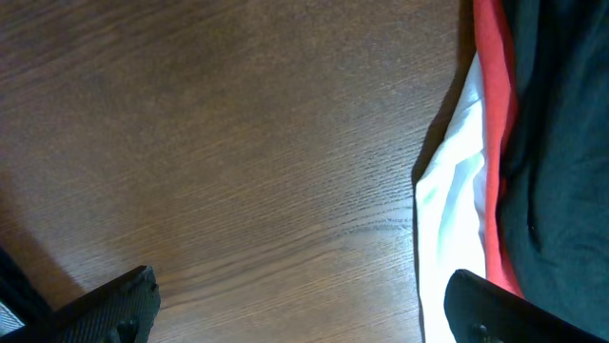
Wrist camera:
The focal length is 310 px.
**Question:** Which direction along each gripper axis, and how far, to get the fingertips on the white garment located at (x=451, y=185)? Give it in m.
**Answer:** 0.103 m right, then 0.027 m down, then 0.118 m forward

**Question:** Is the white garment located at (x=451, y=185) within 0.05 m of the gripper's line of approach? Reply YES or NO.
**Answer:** NO

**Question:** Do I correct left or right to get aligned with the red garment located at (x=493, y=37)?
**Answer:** right

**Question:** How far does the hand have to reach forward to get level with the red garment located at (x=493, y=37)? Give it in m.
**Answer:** 0.118 m

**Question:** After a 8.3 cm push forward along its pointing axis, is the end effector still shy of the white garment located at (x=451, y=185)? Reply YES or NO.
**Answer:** YES

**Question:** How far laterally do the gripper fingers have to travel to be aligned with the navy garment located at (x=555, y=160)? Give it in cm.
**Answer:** 14.8 cm right

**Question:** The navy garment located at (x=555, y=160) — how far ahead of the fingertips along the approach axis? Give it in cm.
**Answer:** 9.4 cm

